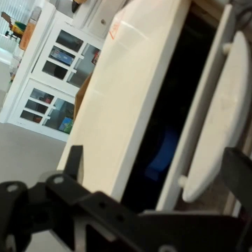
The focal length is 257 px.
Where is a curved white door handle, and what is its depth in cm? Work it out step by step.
Position in the image: (221, 115)
Opposite edges: (200, 195), (249, 49)
Apparent span = sqrt((249 - 200)^2 + (195 - 49)^2) = 154 px
Physical span ≈ 12.1 cm
Distance = focal length * physical span / apparent span = 257 * 12.1 / 154 = 20.2 cm
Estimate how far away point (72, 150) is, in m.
0.15
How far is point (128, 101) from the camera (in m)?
0.30
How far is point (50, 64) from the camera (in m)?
2.05
